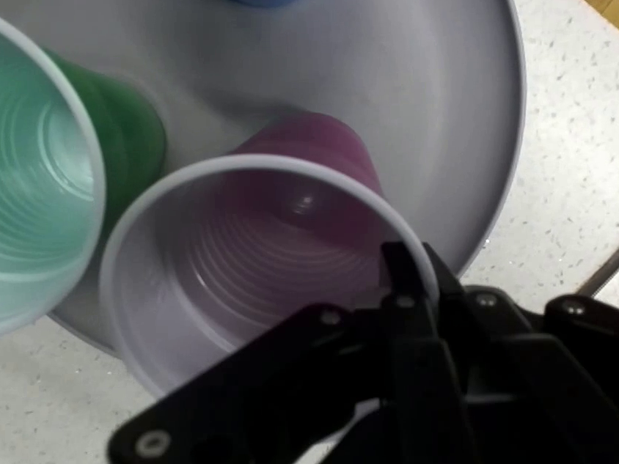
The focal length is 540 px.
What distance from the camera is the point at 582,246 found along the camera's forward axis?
27.5 cm

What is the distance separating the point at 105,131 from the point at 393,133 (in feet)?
0.478

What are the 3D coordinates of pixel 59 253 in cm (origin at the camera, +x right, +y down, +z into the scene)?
(-9.4, 0.8, 20.3)

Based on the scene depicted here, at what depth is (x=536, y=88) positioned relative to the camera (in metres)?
0.256

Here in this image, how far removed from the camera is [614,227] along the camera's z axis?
0.273 metres

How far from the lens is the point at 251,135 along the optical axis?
0.257 meters

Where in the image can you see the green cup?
[129, 139]

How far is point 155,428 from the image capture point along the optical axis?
0.089 metres

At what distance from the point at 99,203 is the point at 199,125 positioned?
4.80 inches

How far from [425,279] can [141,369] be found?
8.6 centimetres

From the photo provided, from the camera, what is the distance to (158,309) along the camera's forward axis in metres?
0.175

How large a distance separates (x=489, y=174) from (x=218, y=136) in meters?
0.131

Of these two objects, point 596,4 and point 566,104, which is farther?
point 596,4

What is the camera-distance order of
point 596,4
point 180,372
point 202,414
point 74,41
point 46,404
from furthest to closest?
point 596,4 > point 46,404 > point 74,41 > point 180,372 > point 202,414

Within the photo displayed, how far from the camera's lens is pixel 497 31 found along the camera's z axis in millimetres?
239

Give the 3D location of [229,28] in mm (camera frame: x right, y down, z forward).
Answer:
(-37, -94, 245)

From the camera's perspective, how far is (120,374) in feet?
0.947

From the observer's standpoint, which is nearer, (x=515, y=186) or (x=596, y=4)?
(x=515, y=186)
